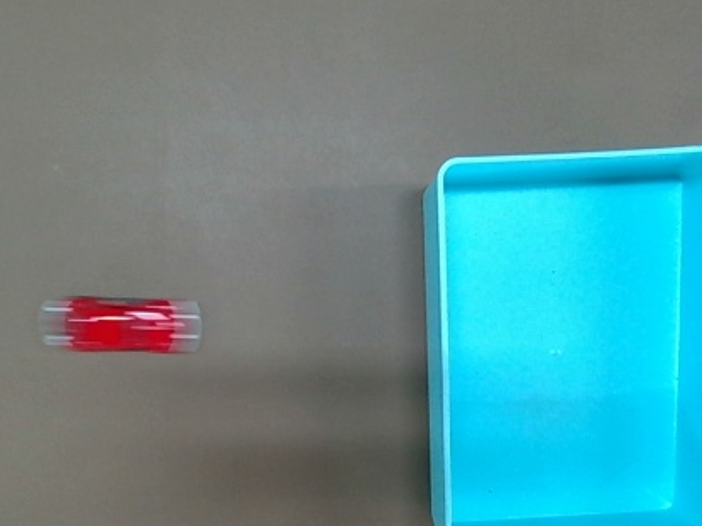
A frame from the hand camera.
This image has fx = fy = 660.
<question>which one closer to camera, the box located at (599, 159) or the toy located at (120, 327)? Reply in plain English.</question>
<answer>In the depth comparison of the box located at (599, 159) and the toy located at (120, 327), the closer one is the box.</answer>
